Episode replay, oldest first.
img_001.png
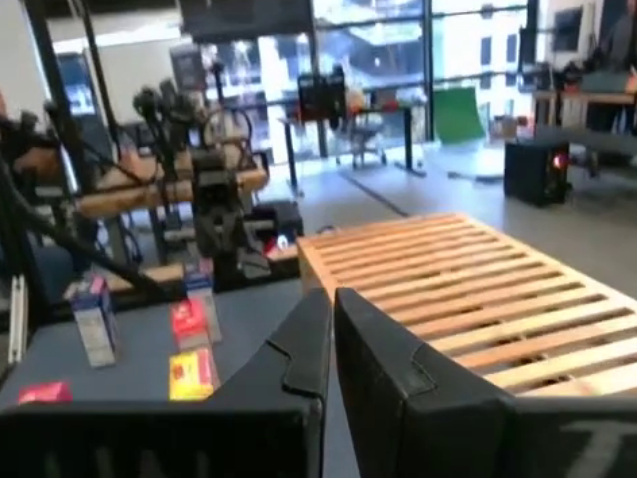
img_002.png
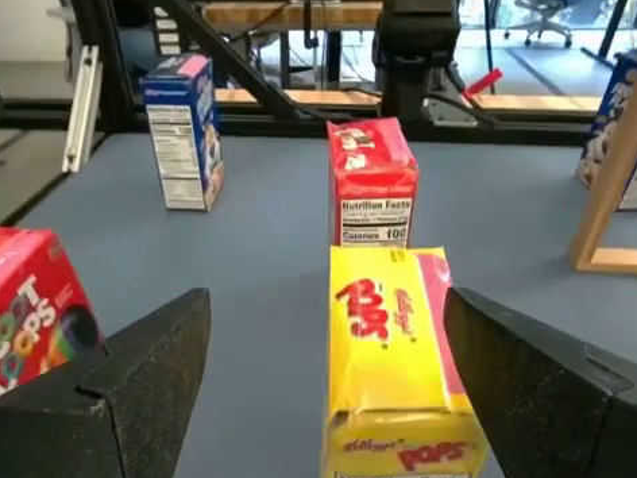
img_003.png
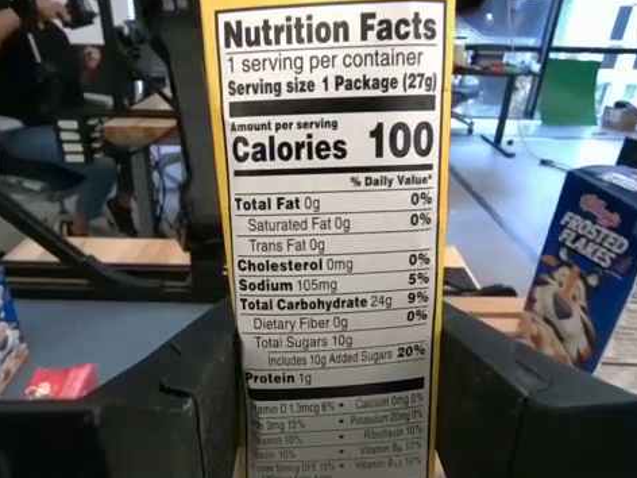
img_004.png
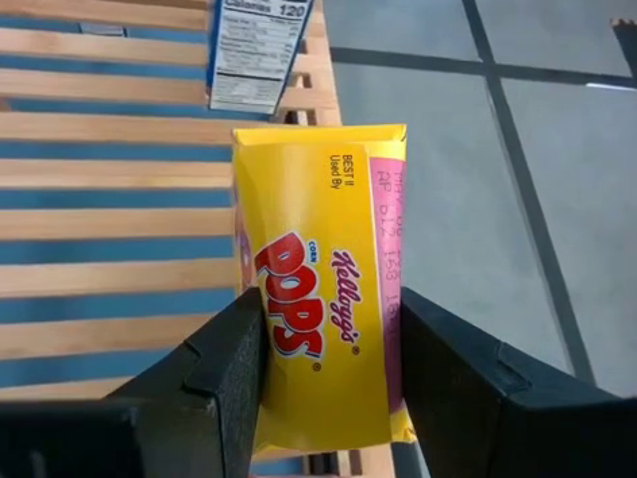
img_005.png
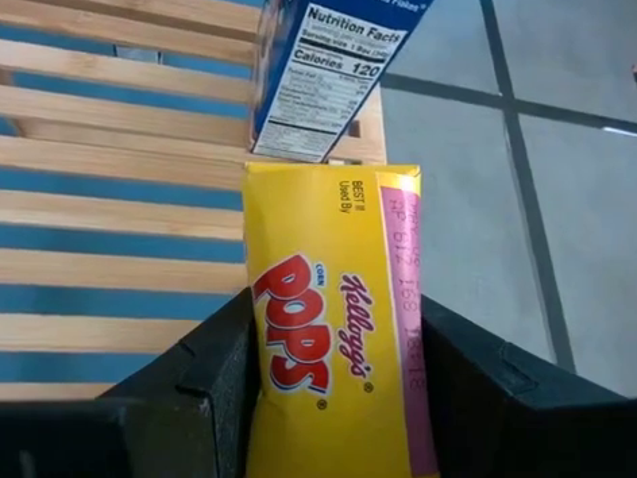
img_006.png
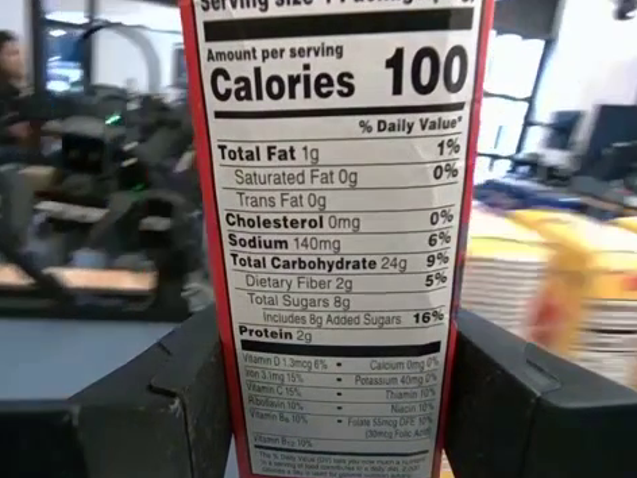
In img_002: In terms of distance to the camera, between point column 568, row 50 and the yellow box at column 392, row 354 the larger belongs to point column 568, row 50.
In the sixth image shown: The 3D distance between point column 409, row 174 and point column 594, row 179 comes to 3.9 metres.
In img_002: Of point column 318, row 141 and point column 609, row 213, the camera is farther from point column 318, row 141.
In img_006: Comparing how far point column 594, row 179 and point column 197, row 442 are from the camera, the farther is point column 594, row 179.
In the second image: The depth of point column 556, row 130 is 0.5 metres.
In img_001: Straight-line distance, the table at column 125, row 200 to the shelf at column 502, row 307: 1.6 metres.
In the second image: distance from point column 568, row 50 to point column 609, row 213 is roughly 4.6 metres
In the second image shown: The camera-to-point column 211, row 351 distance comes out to 0.3 metres.
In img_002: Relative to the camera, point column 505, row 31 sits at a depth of 4.2 metres.
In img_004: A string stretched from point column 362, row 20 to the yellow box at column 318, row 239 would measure 1.9 metres.
